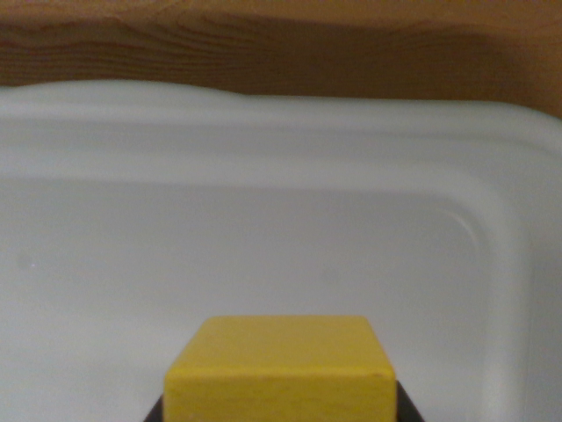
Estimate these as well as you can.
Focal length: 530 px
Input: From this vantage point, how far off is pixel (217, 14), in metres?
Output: I'd estimate 0.413 metres.
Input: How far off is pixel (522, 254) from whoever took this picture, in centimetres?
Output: I'd estimate 40.8 centimetres.
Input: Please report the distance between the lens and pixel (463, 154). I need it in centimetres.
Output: Maybe 40.5 centimetres.
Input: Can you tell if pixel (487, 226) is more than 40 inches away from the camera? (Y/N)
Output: N
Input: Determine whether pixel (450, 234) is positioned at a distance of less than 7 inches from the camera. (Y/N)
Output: N
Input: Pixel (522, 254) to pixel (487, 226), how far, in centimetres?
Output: Roughly 3.3 centimetres in a straight line.
